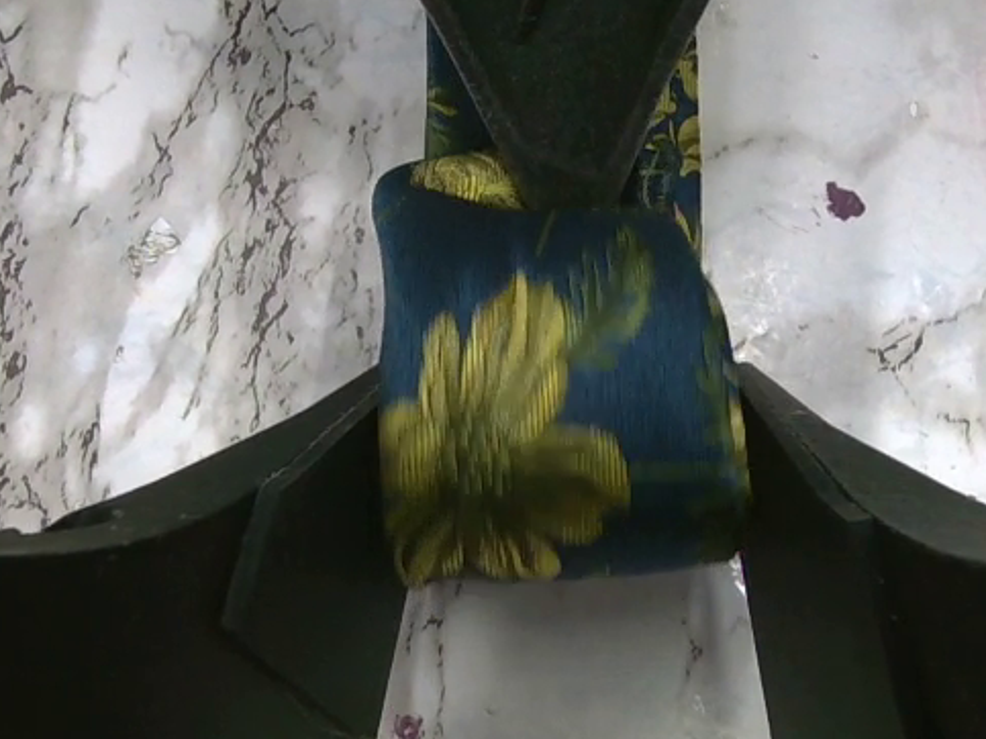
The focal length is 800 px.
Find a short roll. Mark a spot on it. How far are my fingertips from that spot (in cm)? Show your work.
Where the fingertips would meet: pixel (561, 384), depth: about 14.9 cm
Short roll: pixel (550, 397), depth: about 10.6 cm
Forward = object depth - fingertip depth = 10.6 - 14.9 = -4.3 cm
Right of the fingertips: about 0.0 cm
Down from the fingertips: about -0.4 cm
Distance = sqrt(forward^2 + right^2 + down^2) = sqrt((-4.3)^2 + 0.0^2 + (-0.4)^2) = 4.3 cm
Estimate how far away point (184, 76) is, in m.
0.161
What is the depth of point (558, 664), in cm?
15.0
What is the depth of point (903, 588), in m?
0.047
